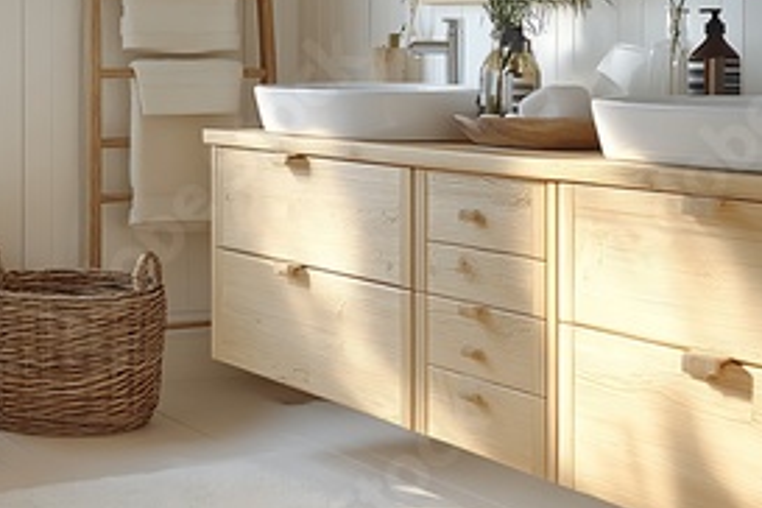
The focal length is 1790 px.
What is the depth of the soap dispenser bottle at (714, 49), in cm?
355.7
